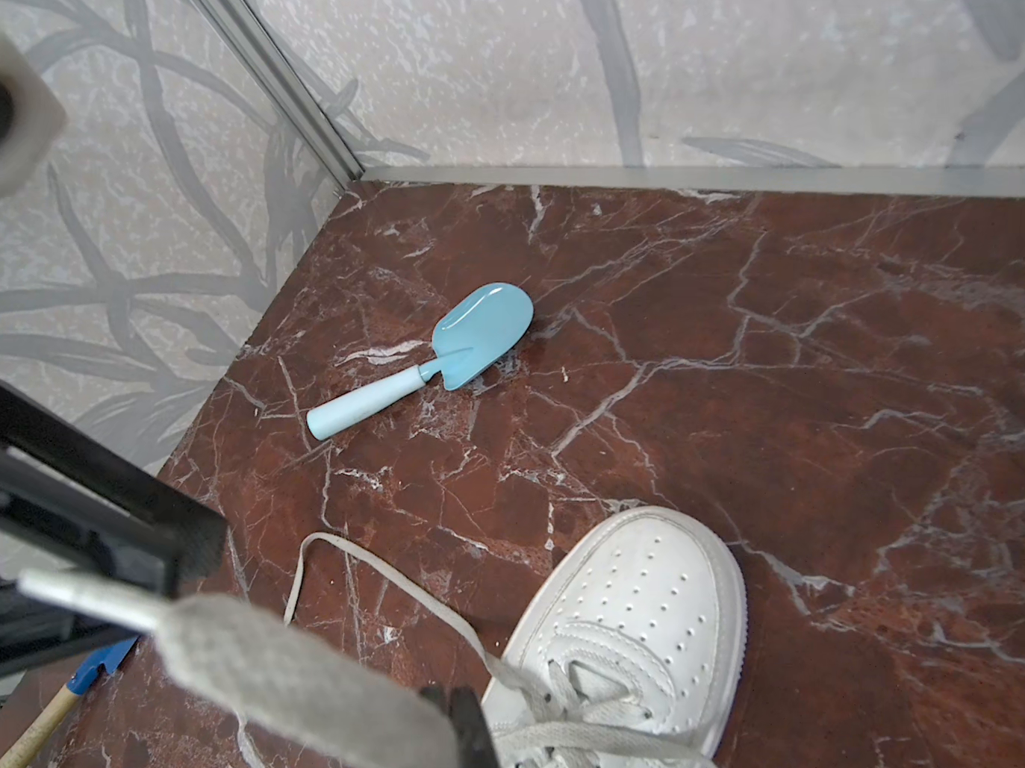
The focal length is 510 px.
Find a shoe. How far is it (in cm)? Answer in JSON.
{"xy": [610, 692], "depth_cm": 19.7}
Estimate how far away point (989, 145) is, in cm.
28.5
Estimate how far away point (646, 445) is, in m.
0.303
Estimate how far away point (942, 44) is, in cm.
26.4
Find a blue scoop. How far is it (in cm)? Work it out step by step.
Location: (481, 329)
Endpoints: (344, 428), (527, 295)
Size in pixels = √((527 − 344)² + (428 − 295)²) = 226 px
True size ≈ 17.8 cm
Distance from the camera = focal length × true size ÷ size in pixels = 510 × 17.8 ÷ 226 = 40.2 cm
